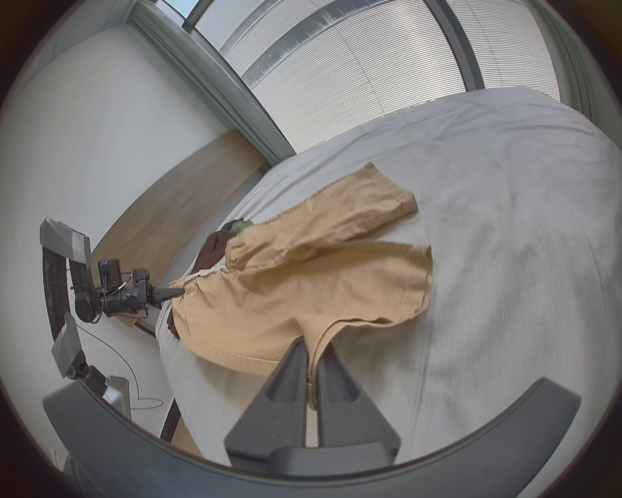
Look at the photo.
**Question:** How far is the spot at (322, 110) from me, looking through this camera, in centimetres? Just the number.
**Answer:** 95.5

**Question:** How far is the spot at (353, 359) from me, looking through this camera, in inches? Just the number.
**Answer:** 6.1

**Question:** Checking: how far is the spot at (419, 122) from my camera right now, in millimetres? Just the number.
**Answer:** 442

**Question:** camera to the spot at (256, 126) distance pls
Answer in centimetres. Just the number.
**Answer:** 106.5

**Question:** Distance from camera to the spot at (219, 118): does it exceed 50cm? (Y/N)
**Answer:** Y

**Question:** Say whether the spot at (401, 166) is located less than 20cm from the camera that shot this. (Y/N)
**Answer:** N

